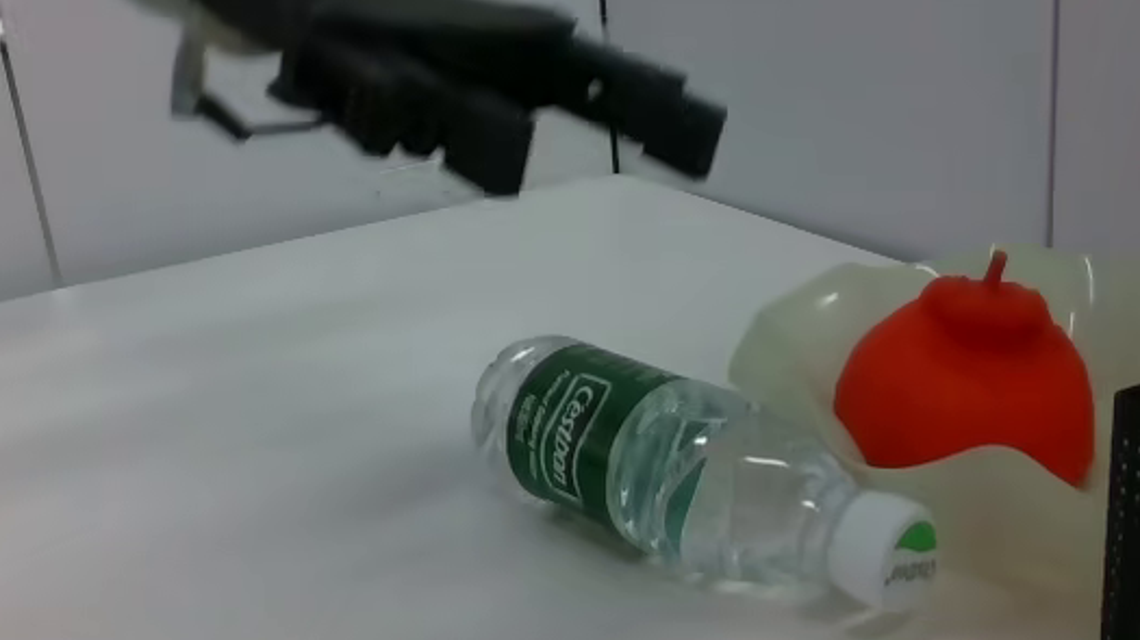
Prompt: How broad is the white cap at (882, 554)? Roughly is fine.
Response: It's about 3 cm across.

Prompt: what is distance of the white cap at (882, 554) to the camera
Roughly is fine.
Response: 36 cm from the camera.

